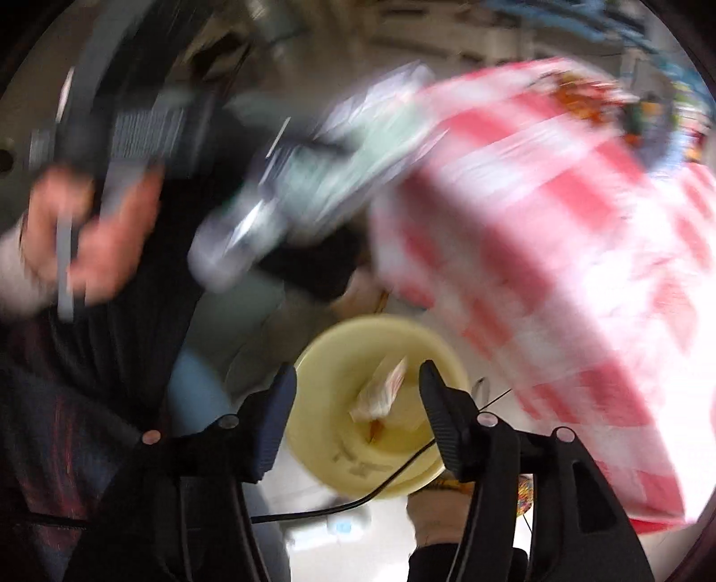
- Taking depth into account, what's the distance between the surface at (285,83) and the surface at (545,182)?
A: 814.5 centimeters
B: 217.2 centimeters
C: 112.2 centimeters
D: 420.6 centimeters
- B
- Need depth of the surface at (553,284) from the camera.
A: 7.5 centimeters
B: 12.7 centimeters
- B
- Does the gap between the lens and the surface at (285,83) exceed 400 centimeters?
A: Yes
B: No
- B
